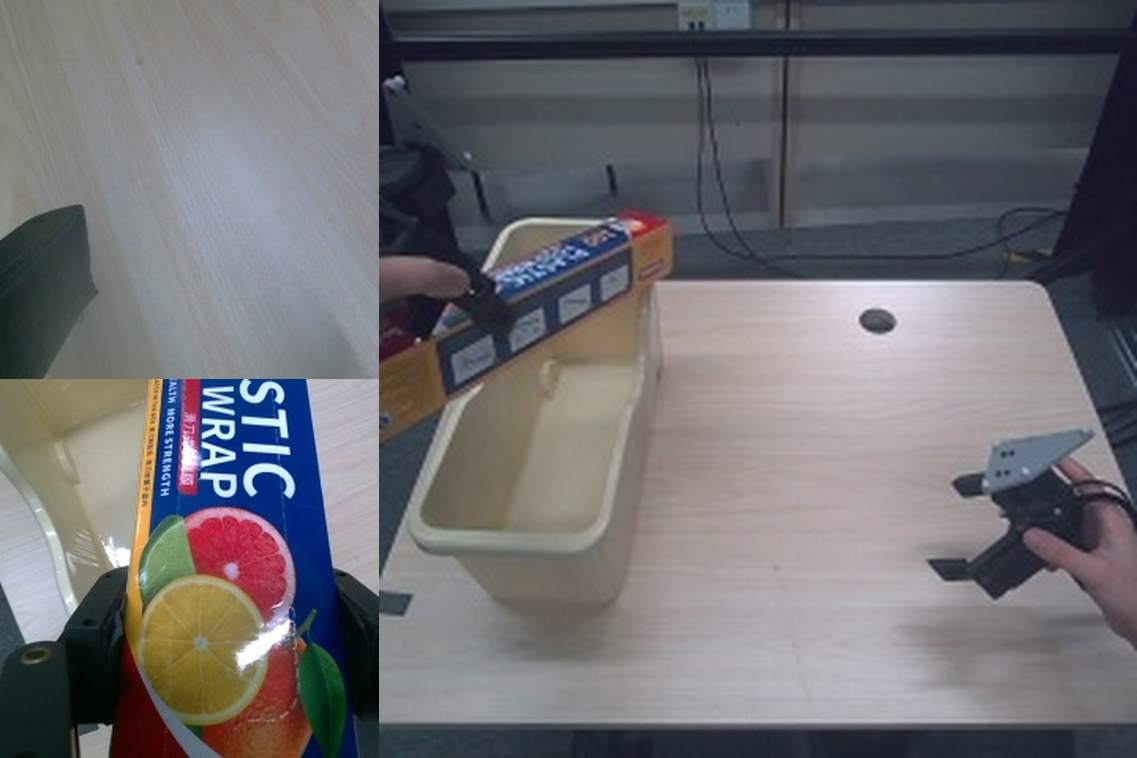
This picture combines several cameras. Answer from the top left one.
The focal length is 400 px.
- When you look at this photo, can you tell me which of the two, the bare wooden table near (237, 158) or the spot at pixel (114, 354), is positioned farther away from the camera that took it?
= bare wooden table near (237, 158)
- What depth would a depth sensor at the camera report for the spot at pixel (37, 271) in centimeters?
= 7.4
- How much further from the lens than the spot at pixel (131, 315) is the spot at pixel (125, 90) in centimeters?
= 6.0
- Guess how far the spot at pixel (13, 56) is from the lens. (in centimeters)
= 24.9
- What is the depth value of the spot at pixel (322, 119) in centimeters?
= 20.1
